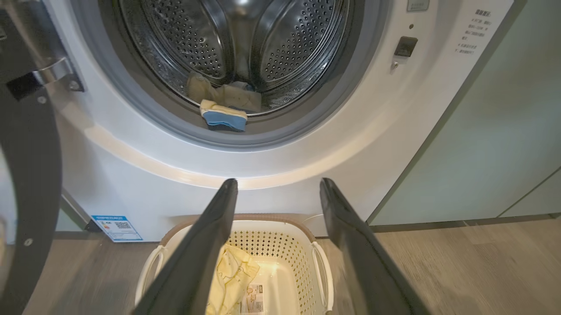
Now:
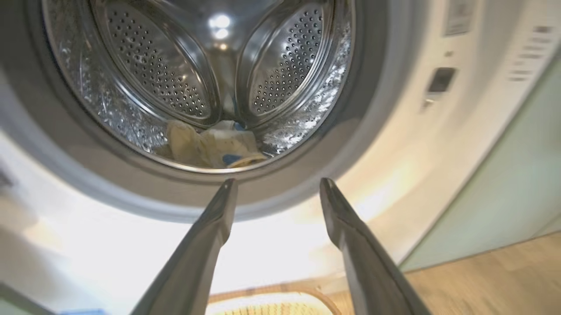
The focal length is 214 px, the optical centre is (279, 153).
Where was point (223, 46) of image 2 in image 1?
[243, 12]
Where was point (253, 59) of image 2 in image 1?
[268, 28]
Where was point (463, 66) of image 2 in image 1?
[422, 37]
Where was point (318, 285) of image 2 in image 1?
[301, 221]
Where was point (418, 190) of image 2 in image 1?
[385, 139]
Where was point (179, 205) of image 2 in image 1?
[201, 129]
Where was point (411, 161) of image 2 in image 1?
[381, 113]
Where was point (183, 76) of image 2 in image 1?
[205, 37]
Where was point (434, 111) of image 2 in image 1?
[401, 72]
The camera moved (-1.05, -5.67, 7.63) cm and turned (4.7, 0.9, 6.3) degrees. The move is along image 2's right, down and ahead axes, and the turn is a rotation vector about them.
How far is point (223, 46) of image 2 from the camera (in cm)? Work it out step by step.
Match in image 1: (243, 12)
Lens distortion: small
Without the rotation = (243, 12) rotated by (-4.7, -0.9, -6.3) degrees = (228, 40)
Parallax in y = 40 - 46 = -6 px, too small to triangulate
Estimated depth ≈ 43.9 cm
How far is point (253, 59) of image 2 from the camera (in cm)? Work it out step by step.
Match in image 1: (268, 28)
Lens distortion: small
Without the rotation = (268, 28) rotated by (-4.7, -0.9, -6.3) degrees = (253, 52)
Parallax in y = 52 - 59 = -7 px, too small to triangulate
Estimated depth ≈ 45.2 cm
